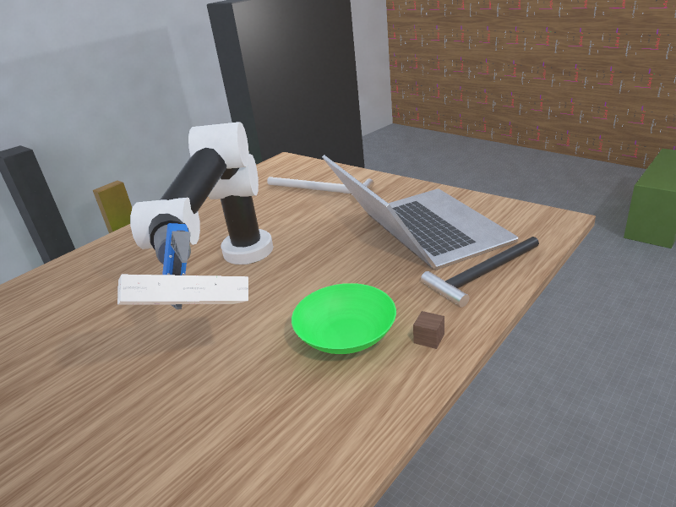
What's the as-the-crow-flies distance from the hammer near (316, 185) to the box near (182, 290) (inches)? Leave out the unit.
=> 32.6
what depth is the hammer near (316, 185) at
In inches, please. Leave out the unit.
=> 59.7
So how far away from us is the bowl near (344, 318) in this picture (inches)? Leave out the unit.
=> 38.9
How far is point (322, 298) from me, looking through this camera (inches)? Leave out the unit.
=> 39.4
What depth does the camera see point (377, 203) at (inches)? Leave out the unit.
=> 41.0
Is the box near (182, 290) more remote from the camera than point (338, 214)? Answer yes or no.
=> No.
